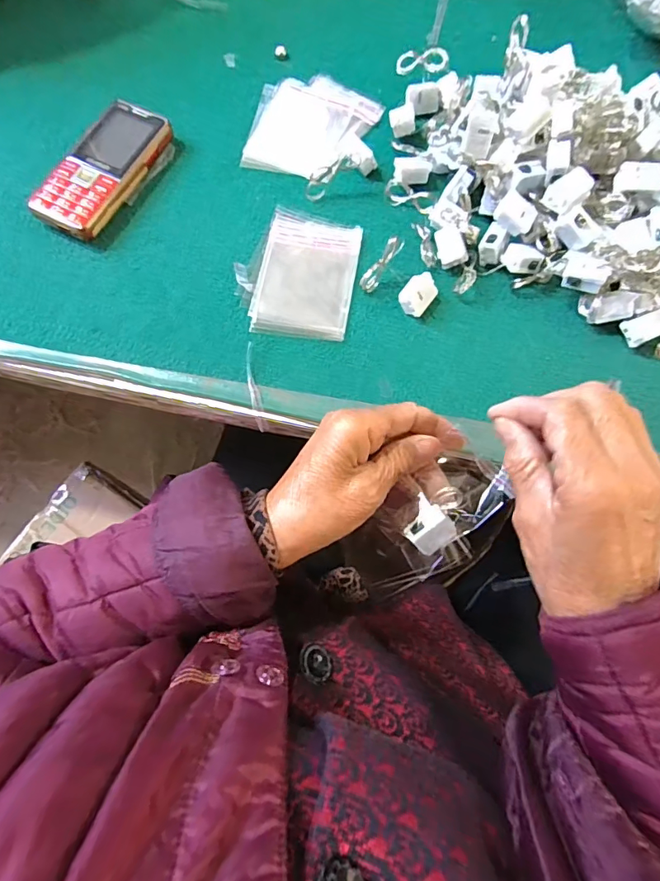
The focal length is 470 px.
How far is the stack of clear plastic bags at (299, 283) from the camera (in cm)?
35.9
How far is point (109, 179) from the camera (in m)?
0.368
